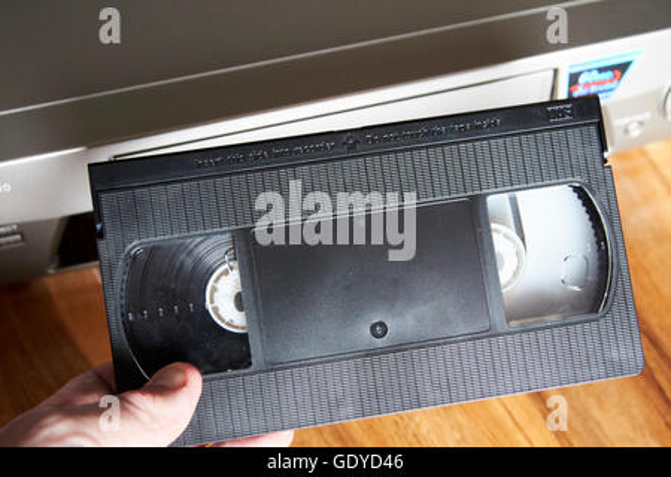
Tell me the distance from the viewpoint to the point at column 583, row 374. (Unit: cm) approx. 42.1 cm
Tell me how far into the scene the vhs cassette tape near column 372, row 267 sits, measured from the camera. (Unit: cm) approx. 41.9 cm
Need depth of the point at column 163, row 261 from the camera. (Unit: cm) approx. 42.4 cm
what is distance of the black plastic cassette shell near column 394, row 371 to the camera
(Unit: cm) approx. 41.8 cm
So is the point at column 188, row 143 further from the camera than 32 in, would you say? no
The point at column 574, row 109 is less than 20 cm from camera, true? no
